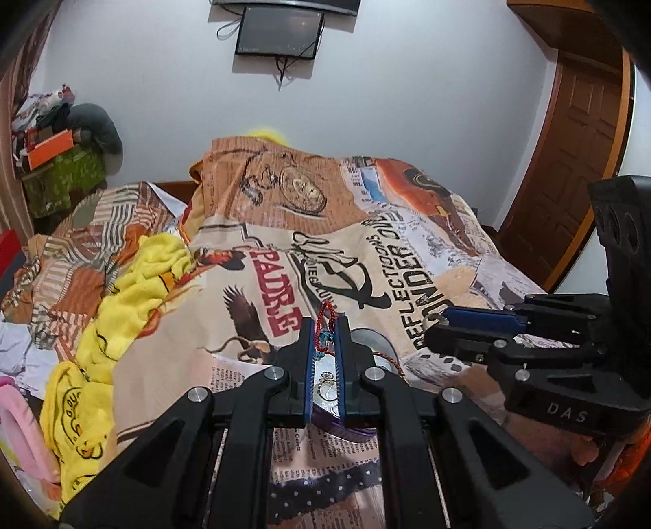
Which is the closer of the two, point column 255, row 215 or point column 319, row 82?
=> Point column 255, row 215 is closer to the camera.
Who's farther from the camera here, point column 183, row 307 or point column 323, row 213?
=> Point column 323, row 213 is the farther one.
Is point column 344, row 96 at a shallower depth than point column 388, row 183? Answer yes or no.
=> No
Estimate how far from the lens point column 319, row 200 is.
=> About 587mm from the camera.
